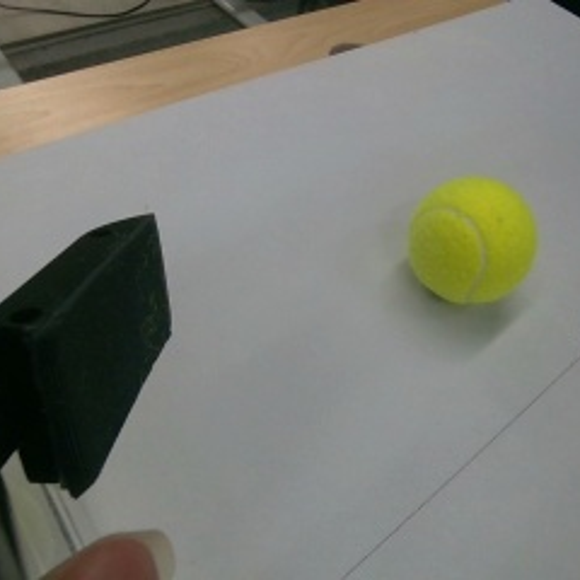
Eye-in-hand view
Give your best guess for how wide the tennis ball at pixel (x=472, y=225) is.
6.1 cm
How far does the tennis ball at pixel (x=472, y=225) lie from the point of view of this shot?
24.8 cm
